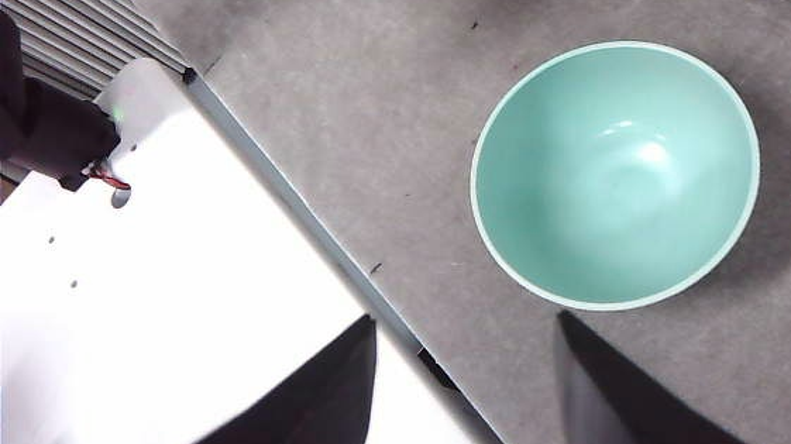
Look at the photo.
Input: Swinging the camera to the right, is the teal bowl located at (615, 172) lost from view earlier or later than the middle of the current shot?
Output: later
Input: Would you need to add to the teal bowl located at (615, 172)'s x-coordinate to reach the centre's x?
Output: no
